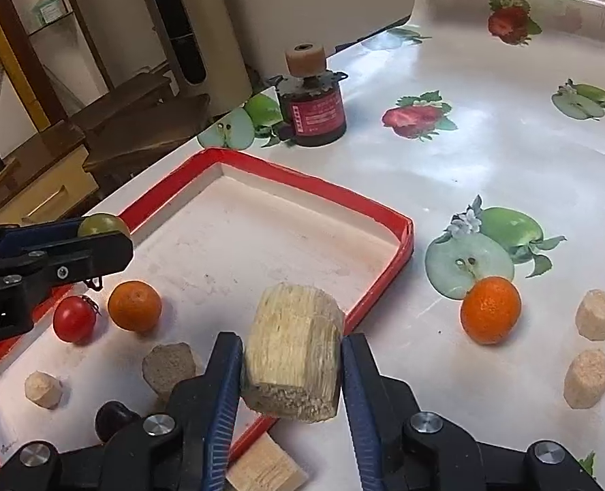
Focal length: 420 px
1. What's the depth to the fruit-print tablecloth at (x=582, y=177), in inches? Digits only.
11.2
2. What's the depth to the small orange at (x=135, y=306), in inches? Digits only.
9.9
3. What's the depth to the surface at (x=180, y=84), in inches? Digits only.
75.9
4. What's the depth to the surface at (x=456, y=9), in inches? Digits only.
19.5
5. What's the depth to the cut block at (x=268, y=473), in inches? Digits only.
6.7
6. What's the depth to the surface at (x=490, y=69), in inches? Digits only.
16.9
